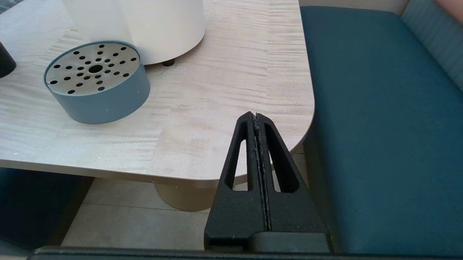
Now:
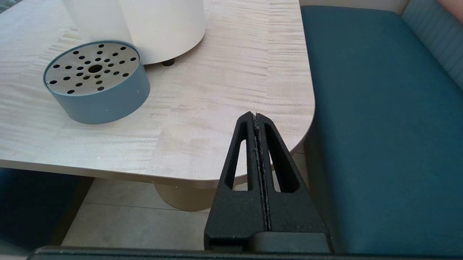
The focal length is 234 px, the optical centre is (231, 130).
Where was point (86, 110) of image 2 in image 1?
[87, 110]
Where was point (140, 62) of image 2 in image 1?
[140, 62]
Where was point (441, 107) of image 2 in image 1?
[440, 107]
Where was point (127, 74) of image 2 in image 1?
[127, 74]
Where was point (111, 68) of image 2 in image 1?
[111, 68]
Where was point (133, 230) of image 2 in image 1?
[133, 231]
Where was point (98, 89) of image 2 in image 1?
[99, 89]
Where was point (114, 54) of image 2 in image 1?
[114, 54]
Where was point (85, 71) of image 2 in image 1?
[86, 71]
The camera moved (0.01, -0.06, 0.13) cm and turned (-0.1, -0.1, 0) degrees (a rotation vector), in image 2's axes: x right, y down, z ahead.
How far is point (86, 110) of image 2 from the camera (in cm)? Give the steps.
In image 1: (87, 110)
Lens distortion: small
With the camera's turn undone = (87, 110) rotated by (0.1, 0.1, 0) degrees = (88, 110)
Shift in x = 88 - 86 = 2 px, too small to triangulate
Depth ~ 28.0 cm
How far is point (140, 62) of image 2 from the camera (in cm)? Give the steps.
In image 1: (140, 62)
Lens distortion: small
With the camera's turn undone = (140, 62) rotated by (0.1, 0.1, 0) degrees = (140, 62)
Shift in x = 140 - 140 = 0 px, too small to triangulate
Depth ~ 31.3 cm
